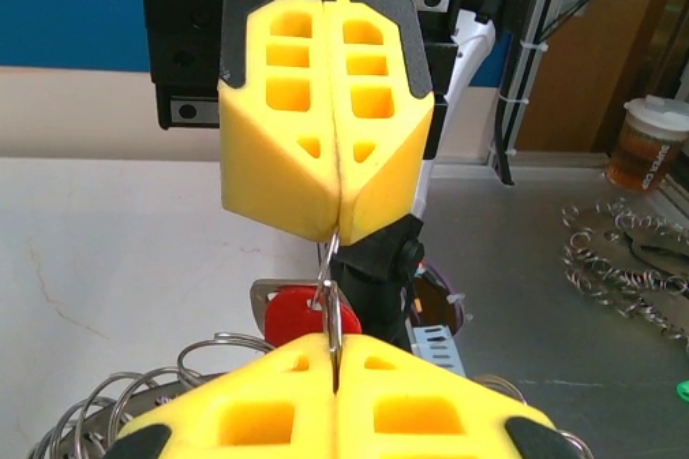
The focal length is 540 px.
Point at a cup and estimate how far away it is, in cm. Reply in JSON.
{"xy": [658, 124], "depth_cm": 75.5}
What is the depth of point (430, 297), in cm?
59.6
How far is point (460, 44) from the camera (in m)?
0.489
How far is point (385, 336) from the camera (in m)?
0.532
